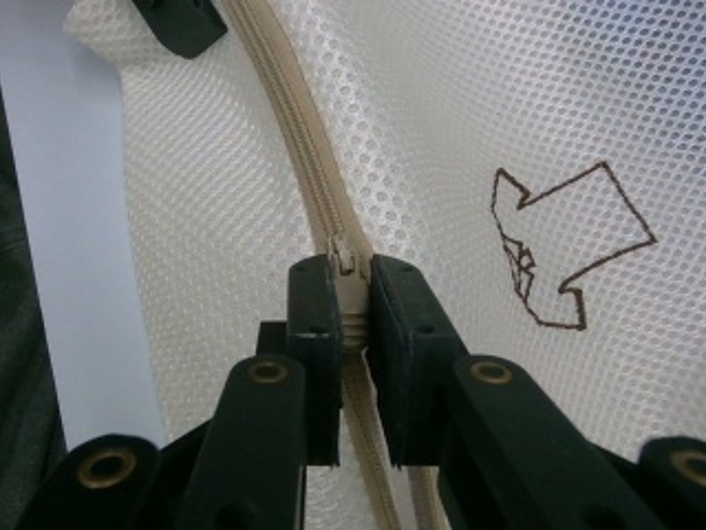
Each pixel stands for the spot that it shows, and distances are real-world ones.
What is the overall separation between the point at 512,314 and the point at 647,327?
47 millimetres

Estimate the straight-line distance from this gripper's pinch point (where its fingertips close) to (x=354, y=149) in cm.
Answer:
3.4

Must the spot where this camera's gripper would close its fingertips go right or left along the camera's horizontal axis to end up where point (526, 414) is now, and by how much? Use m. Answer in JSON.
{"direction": "right", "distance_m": 0.023}

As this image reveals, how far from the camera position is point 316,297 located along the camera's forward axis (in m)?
0.085

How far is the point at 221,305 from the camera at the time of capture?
0.130 m

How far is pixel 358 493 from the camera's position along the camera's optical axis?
10.0 centimetres

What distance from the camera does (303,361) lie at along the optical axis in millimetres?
75

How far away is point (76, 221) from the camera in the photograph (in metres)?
0.159

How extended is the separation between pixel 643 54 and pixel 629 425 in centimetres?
13.3

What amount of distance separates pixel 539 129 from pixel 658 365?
9.2 centimetres

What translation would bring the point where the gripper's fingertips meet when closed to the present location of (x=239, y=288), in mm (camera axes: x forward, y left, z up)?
(15, 29, 0)

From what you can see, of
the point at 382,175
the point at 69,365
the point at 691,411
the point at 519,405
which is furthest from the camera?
the point at 691,411

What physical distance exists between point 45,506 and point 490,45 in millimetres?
202

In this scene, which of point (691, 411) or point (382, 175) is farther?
point (691, 411)

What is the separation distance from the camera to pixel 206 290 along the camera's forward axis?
0.442ft

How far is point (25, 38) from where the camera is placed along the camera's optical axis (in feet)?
0.573

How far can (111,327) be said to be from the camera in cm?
15.2

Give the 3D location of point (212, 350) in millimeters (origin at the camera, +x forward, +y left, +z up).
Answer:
(128, 38, -23)

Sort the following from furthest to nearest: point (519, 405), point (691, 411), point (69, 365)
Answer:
1. point (691, 411)
2. point (69, 365)
3. point (519, 405)

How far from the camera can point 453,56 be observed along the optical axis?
19.1 centimetres

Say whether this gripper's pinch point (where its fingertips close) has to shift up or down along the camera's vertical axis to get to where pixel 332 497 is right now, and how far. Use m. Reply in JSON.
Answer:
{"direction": "down", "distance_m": 0.044}

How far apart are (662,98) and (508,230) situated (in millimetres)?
76

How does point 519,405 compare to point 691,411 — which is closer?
point 519,405

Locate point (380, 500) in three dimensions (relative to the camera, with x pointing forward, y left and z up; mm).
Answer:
(98, -5, -48)

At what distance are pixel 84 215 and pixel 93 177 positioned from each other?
1.4 centimetres

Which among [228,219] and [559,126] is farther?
[559,126]

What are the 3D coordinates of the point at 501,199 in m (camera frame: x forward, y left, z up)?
(0.175, -0.052, 0.023)
